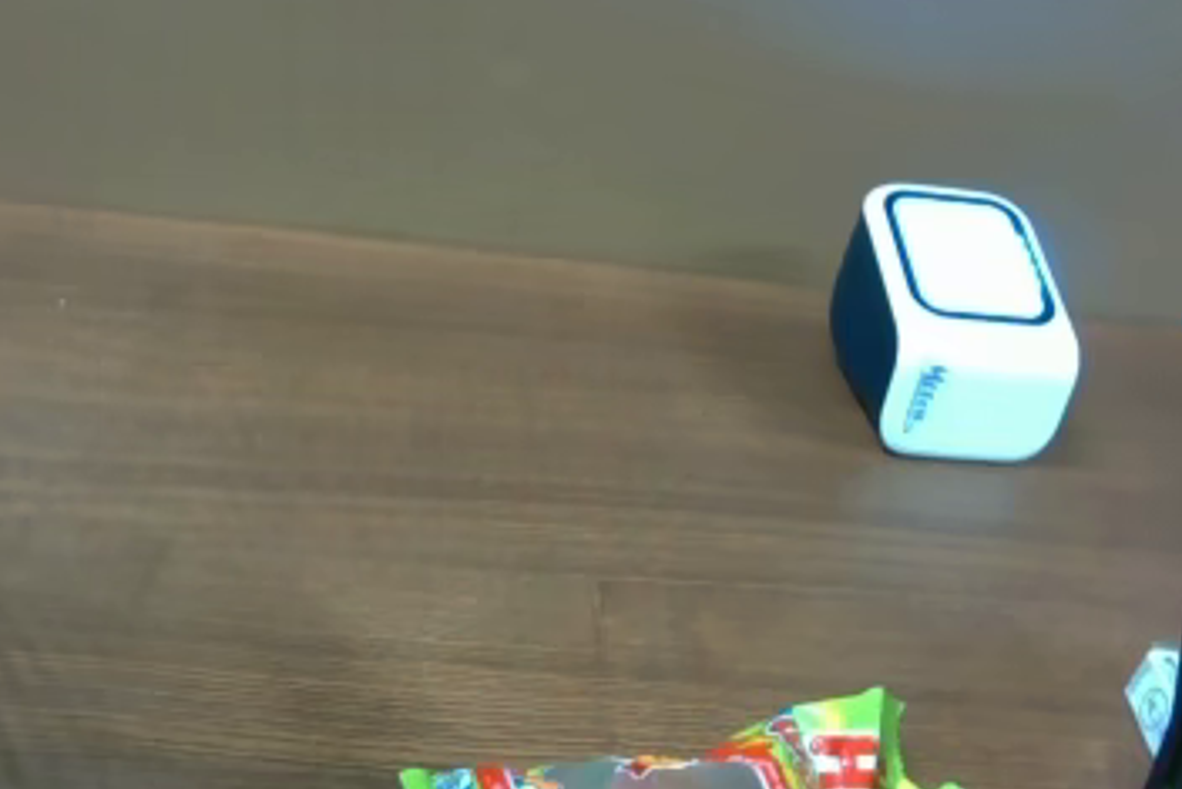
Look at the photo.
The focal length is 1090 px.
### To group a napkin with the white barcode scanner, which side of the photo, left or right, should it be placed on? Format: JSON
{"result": "right"}

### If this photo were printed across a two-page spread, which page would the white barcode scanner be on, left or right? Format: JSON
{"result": "right"}

